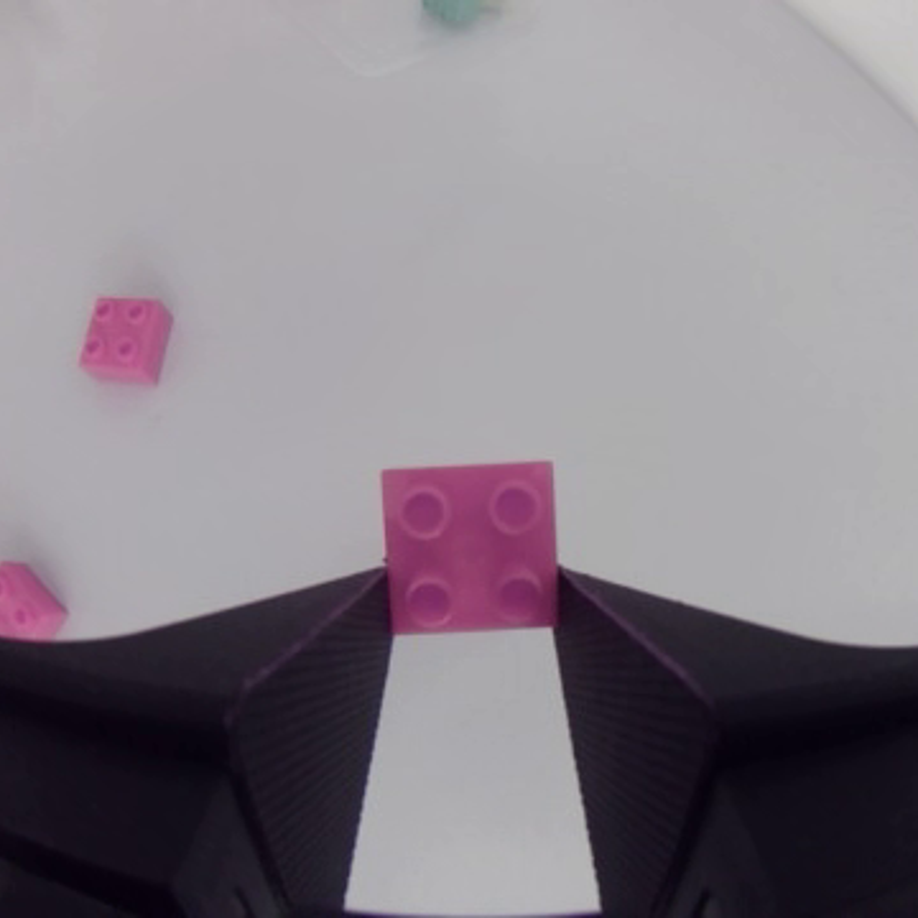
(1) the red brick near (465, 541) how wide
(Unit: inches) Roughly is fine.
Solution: 1 in
